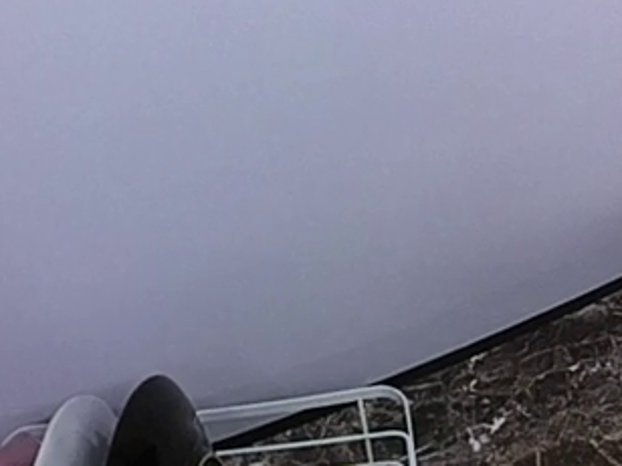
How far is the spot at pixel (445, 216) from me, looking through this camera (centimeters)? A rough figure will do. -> Around 60 centimeters.
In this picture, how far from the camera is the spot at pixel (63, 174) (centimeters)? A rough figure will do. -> Around 48 centimeters.
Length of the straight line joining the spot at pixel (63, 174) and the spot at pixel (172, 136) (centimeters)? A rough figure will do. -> Around 9 centimeters.
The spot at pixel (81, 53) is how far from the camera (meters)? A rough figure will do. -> Around 0.45 meters.
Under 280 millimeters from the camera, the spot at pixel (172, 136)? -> No.
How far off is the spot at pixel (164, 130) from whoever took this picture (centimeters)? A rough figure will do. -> Around 49 centimeters.
